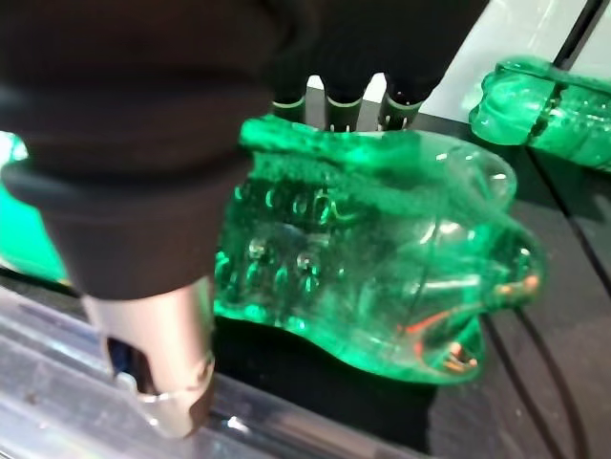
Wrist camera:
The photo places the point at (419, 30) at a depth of 7.4 cm.
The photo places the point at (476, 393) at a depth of 11.3 cm.
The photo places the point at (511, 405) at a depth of 11.1 cm.
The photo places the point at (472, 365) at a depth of 9.4 cm.
